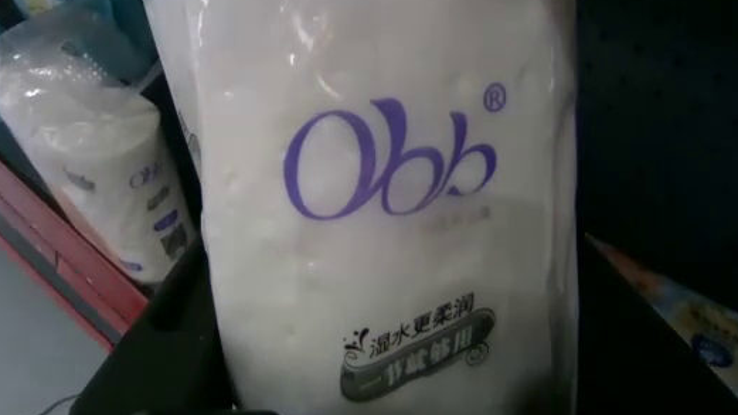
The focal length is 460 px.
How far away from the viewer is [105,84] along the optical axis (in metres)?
0.34

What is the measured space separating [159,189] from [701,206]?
0.42 metres

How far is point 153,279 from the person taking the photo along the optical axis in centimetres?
41.6

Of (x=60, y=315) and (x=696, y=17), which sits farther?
(x=60, y=315)

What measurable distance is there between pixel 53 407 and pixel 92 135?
1.26 m

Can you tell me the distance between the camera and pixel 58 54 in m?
0.34

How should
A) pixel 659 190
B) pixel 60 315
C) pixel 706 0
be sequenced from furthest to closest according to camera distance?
pixel 60 315 > pixel 659 190 > pixel 706 0

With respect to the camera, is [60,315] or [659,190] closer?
[659,190]

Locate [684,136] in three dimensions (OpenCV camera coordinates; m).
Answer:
(0.235, -0.053, 0.364)

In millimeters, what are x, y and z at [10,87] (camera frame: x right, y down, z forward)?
(-265, -89, 330)

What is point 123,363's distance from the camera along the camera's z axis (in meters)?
0.07

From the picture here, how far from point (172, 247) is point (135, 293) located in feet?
0.23

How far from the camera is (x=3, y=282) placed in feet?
4.50

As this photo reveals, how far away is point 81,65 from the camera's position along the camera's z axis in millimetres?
342

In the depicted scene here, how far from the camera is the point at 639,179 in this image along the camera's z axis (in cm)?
40.1

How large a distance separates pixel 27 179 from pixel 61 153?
23.3 centimetres

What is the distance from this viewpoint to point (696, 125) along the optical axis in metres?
0.35

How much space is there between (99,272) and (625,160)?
0.48 m

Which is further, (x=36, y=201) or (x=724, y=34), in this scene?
(x=36, y=201)

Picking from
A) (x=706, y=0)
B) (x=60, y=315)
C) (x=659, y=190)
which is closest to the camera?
(x=706, y=0)

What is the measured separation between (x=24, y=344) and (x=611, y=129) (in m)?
1.56

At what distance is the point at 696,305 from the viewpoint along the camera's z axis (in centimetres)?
31.8

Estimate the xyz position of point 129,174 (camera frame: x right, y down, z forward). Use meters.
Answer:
(-0.171, -0.023, 0.322)
